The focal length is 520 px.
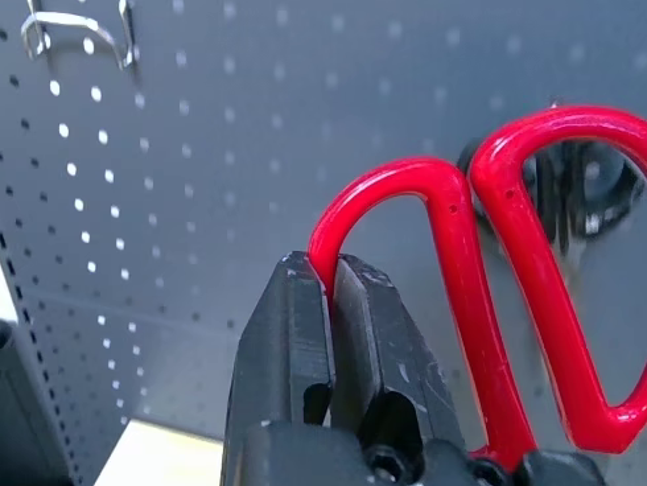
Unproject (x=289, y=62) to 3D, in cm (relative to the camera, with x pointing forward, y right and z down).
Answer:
(22.1, -1.5, -7.6)

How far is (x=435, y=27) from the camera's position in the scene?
0.671ft

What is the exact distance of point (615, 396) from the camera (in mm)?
296

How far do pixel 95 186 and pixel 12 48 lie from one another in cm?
7.7

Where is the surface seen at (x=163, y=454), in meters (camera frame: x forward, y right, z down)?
(0.404, -0.127, 0.168)

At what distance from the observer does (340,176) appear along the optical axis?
0.25 meters

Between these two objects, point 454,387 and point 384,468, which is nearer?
point 384,468

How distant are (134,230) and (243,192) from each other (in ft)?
0.24

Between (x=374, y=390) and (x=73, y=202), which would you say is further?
(x=73, y=202)

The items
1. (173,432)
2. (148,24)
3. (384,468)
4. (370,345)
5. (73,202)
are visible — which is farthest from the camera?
(173,432)

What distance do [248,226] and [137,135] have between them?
72 mm

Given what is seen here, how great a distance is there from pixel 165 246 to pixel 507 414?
0.754 ft

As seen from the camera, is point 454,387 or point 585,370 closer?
point 585,370

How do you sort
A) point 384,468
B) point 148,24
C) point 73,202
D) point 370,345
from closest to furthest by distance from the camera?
point 384,468, point 370,345, point 148,24, point 73,202

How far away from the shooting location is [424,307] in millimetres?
285

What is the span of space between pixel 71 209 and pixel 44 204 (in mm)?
17

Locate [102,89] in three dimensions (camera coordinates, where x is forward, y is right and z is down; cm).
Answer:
(24.1, -10.5, -7.3)

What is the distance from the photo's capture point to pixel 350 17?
207 millimetres

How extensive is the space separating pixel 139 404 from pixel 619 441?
0.36 m

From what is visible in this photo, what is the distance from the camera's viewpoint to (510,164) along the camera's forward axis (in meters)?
0.10

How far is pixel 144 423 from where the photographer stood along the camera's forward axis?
407 mm

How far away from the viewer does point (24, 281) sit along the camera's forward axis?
0.33 meters

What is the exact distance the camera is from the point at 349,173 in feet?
0.81
